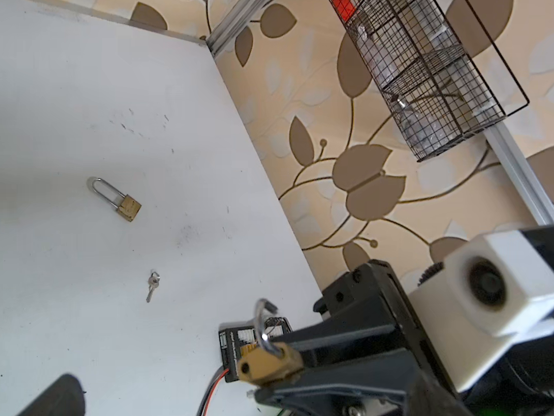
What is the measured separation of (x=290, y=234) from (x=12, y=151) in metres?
0.522

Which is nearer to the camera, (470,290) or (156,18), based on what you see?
(470,290)

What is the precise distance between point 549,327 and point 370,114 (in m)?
0.609

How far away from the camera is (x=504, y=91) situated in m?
0.583

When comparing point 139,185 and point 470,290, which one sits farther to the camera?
point 139,185

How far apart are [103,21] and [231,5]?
1.035 ft

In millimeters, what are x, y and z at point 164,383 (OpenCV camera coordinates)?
(-143, 205, 429)

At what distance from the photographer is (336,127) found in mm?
763

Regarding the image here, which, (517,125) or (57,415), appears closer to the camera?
(57,415)

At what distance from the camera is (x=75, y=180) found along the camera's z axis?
0.440 metres

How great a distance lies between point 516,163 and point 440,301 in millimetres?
498

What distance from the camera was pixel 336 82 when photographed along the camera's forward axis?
0.746m

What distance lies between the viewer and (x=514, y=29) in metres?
0.575

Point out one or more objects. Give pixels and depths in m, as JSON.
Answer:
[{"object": "long-shackled brass padlock", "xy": [122, 201], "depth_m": 0.473}, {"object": "loose key", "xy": [151, 285], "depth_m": 0.465}]

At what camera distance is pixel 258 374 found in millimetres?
150

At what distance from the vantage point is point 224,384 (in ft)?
1.613

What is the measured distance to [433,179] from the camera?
678 millimetres

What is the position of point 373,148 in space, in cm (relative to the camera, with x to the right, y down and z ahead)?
(19.4, -11.5, 72.7)
